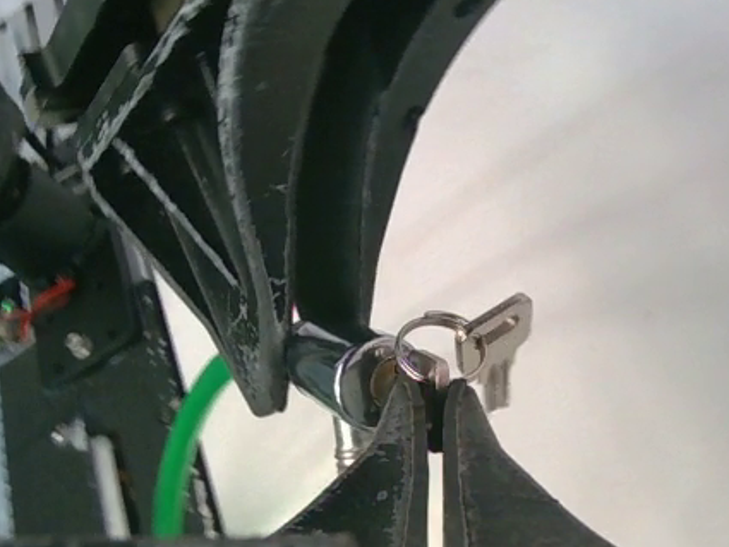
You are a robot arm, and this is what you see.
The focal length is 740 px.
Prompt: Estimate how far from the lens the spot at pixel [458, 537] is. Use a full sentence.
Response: The z-distance from the camera to the spot at pixel [458, 537] is 0.076m.

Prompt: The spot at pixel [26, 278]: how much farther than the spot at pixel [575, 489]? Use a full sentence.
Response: Subtracting the depth of the spot at pixel [575, 489] from that of the spot at pixel [26, 278] gives 0.188m.

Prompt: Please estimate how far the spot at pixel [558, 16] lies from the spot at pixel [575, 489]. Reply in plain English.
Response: Straight-line distance, the spot at pixel [558, 16] to the spot at pixel [575, 489]: 0.274m.

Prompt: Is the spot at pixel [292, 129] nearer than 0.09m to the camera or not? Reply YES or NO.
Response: NO.

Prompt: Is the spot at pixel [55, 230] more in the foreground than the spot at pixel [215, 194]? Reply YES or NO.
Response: NO.

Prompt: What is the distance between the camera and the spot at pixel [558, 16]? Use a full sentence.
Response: The camera is separated from the spot at pixel [558, 16] by 0.428m.

